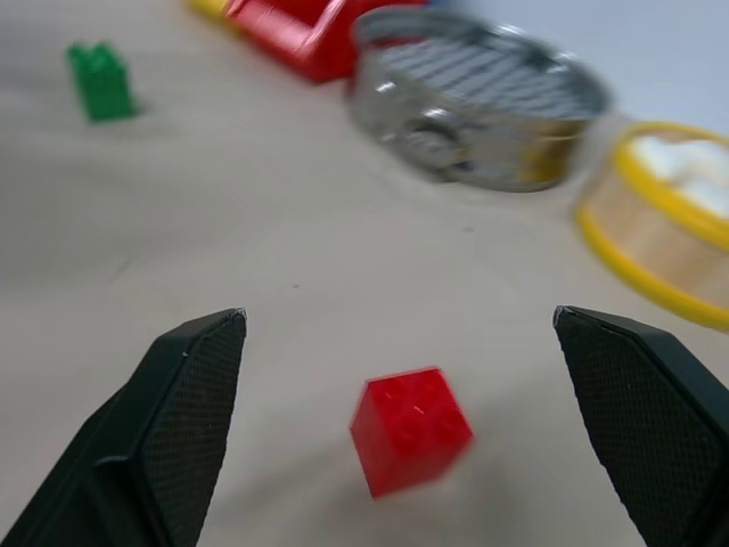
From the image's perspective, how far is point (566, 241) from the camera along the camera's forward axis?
30.6cm

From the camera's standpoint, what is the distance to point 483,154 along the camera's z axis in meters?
0.340

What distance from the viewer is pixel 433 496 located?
0.518 feet

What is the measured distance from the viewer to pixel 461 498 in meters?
0.157

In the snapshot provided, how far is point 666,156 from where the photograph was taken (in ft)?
1.057

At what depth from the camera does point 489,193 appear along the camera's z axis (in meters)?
0.330

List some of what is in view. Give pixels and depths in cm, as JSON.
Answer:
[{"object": "red cube", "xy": [409, 429], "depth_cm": 14.1}]

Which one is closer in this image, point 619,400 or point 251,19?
point 619,400

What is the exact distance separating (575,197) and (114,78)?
1.122 feet

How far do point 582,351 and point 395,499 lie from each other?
0.097 meters

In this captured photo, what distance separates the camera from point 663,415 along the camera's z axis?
6.7 centimetres

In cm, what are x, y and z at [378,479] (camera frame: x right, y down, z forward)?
(0.7, 6.8, 14.8)

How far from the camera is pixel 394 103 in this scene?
1.111ft

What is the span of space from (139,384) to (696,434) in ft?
0.258

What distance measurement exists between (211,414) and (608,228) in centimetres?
30.0

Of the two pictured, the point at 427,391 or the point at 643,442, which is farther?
the point at 427,391

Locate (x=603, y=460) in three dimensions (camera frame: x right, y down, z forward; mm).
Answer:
(45, 35, 83)
